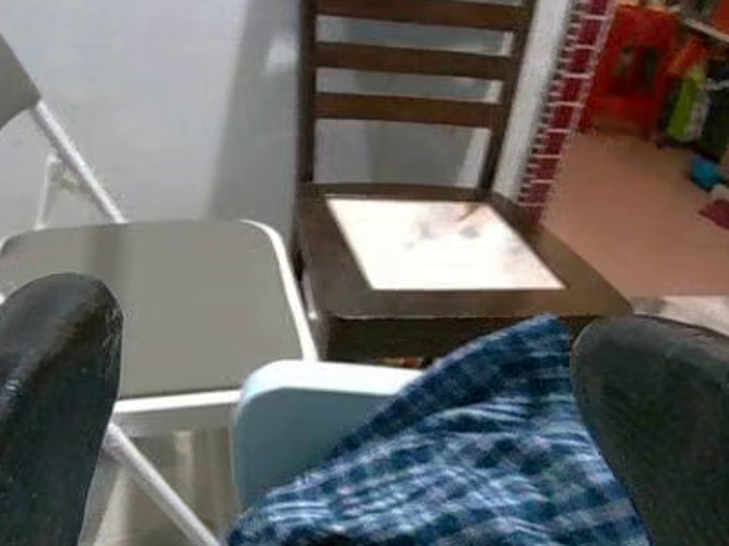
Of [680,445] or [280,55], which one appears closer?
[680,445]

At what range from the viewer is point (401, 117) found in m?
1.199

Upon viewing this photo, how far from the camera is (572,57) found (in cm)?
131.3

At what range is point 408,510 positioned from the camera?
342 millimetres

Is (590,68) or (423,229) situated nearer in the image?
(423,229)

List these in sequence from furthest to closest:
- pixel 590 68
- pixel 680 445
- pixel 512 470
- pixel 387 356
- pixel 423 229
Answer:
1. pixel 590 68
2. pixel 423 229
3. pixel 387 356
4. pixel 512 470
5. pixel 680 445

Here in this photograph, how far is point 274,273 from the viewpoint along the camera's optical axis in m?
0.956

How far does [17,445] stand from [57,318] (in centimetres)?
2.0

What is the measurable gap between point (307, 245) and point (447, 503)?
0.697 m

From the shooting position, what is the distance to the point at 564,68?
1320 mm

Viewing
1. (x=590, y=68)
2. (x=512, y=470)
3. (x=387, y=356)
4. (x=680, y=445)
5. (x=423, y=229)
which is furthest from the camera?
(x=590, y=68)

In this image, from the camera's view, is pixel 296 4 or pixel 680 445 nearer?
pixel 680 445

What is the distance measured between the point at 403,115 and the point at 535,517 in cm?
93.9

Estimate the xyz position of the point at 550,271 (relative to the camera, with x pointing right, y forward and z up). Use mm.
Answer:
(257, 1056, 3)

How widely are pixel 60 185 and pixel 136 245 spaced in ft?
0.495

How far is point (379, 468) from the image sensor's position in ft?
1.239

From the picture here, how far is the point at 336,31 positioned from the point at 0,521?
3.911 feet

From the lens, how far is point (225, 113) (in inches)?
48.00

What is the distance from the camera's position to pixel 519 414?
40.7 cm

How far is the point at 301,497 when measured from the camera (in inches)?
14.70

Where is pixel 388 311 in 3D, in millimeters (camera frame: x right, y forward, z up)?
(27, 903, -46)

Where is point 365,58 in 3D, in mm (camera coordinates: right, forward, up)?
(-1, 1156, 334)

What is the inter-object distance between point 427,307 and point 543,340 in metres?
0.508
